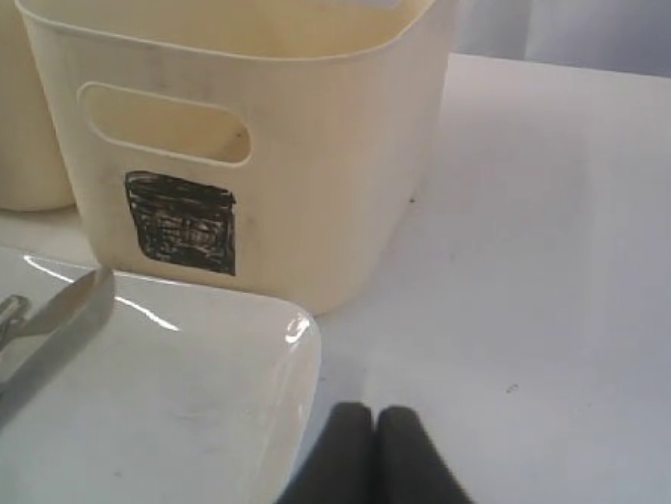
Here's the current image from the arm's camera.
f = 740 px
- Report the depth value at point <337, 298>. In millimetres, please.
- ~392 mm
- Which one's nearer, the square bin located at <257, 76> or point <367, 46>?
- The square bin located at <257, 76>
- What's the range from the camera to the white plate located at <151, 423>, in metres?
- ~0.329 m
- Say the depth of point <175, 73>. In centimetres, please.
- ~30.1 cm
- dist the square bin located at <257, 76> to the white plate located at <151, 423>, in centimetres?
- ~15.5 cm
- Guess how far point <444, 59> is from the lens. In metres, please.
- ~0.446 m
